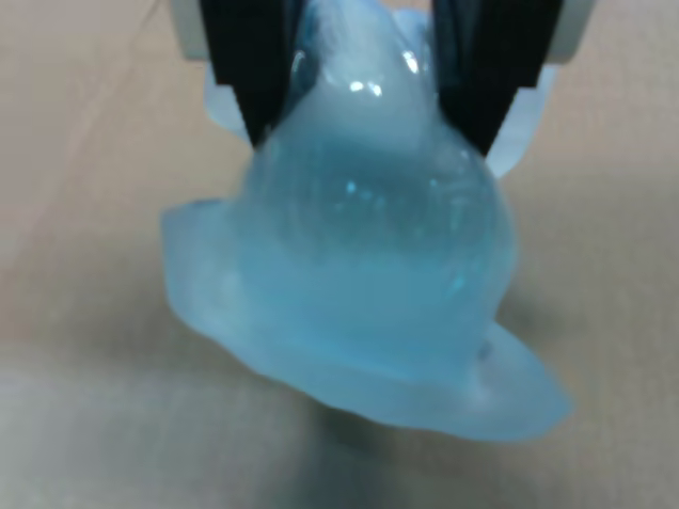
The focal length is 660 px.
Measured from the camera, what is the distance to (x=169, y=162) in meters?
0.169

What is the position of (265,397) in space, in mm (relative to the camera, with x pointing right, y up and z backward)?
(-15, -28, -131)

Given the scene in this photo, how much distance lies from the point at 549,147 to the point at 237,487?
0.114 m

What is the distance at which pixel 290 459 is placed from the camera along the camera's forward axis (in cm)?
12.4

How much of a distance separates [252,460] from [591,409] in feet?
0.217

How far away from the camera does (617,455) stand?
0.124 metres

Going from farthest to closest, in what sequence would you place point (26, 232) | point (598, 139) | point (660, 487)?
point (598, 139)
point (26, 232)
point (660, 487)

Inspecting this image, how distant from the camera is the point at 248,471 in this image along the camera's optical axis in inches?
4.81

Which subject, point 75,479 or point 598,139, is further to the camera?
point 598,139

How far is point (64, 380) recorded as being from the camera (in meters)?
0.133

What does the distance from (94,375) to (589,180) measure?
0.124 meters

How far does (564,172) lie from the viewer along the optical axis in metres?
0.168

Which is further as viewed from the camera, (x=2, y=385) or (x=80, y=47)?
(x=80, y=47)

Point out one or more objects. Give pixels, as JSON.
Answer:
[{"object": "cotton packet", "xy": [362, 266]}]

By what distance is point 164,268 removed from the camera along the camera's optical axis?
0.472 ft

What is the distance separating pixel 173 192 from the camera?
0.163m

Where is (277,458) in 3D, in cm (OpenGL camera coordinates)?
(-1.2, -3.8, -12.4)

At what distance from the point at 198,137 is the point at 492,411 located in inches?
4.11
